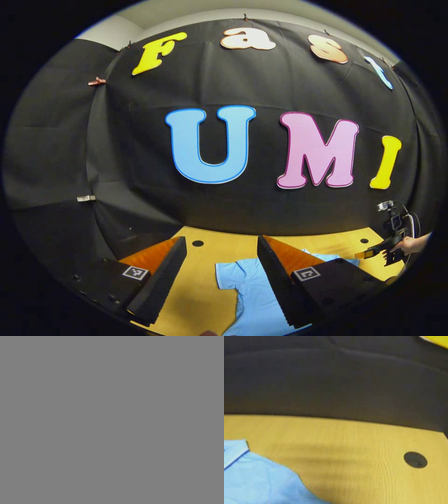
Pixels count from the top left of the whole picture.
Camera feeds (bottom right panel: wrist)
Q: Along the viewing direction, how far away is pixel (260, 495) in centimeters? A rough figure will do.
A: 22 centimetres
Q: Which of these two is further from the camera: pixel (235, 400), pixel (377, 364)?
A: pixel (235, 400)
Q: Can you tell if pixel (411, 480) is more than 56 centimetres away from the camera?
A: no
